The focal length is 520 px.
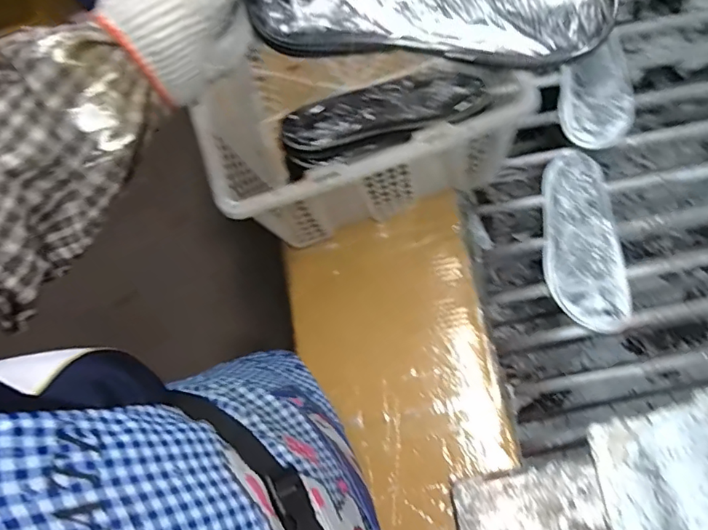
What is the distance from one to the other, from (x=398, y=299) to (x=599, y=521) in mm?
346

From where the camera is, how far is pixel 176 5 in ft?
1.139

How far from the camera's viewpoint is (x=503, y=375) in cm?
59.3

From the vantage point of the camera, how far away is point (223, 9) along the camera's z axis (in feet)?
1.197

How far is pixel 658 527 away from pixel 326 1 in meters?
0.539

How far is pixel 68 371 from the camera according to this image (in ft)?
1.058

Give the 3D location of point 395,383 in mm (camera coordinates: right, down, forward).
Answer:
(53, 146, 615)

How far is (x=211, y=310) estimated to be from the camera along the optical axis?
1.661 meters

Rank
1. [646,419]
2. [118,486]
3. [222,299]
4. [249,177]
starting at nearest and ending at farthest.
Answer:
[118,486], [646,419], [249,177], [222,299]

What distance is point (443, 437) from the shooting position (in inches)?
22.51

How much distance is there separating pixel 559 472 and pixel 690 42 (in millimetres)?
932

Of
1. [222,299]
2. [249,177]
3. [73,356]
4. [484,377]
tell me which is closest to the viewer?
[73,356]

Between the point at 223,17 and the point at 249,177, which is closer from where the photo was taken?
the point at 223,17

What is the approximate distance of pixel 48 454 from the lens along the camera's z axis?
0.717 feet

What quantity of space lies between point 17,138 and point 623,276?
24.50 inches

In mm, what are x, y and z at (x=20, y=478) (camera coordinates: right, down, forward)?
(-123, 81, 203)

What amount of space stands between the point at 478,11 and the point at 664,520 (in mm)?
478

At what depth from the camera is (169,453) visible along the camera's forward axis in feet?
0.893

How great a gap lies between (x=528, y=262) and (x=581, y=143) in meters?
0.193

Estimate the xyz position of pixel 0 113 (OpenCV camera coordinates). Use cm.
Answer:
(-21.1, -8.8, 36.0)

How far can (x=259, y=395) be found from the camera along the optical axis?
0.424 meters

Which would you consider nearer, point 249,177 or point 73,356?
point 73,356
